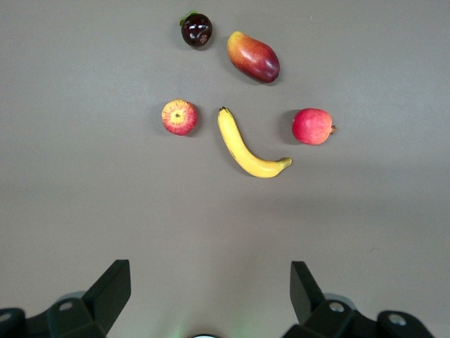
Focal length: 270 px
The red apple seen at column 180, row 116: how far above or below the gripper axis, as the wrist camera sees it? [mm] 138 mm up
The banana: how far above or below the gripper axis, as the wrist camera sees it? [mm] 33 mm up
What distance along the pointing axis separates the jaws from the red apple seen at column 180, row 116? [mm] around 383 mm
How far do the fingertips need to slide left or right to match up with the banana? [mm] 83 mm right
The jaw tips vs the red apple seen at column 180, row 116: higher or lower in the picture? lower
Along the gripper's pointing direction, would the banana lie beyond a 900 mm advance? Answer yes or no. no
